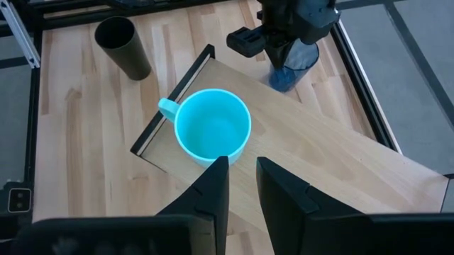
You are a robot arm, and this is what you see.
[INFO] mug position in the image: (x=212, y=127)
